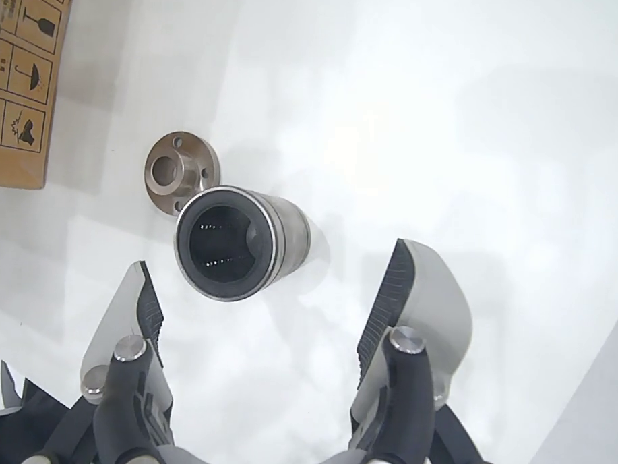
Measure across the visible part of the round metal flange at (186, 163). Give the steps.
True span ≈ 5.0 cm
Edges: (148, 192), (210, 146)
Apparent span = √((210 - 148)² + (192 - 146)²) = 77 px
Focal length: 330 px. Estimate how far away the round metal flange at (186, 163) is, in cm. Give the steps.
Distance = focal length × true span / apparent span = 330 × 5.0 / 77 = 21.4 cm
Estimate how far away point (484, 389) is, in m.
0.180
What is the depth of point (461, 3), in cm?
16.4
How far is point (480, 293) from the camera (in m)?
0.176
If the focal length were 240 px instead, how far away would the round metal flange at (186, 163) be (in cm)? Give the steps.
Distance = focal length × true span / apparent span = 240 × 5.0 / 77 = 15.6 cm
